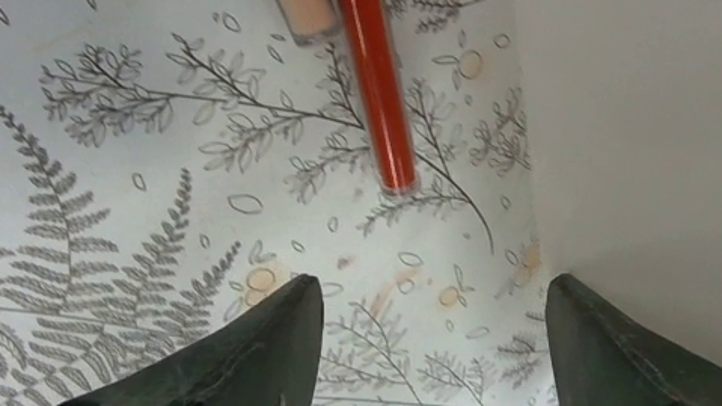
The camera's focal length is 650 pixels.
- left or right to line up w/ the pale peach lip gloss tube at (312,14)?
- Left.
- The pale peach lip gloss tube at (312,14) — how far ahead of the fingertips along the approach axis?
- 5.8 cm.
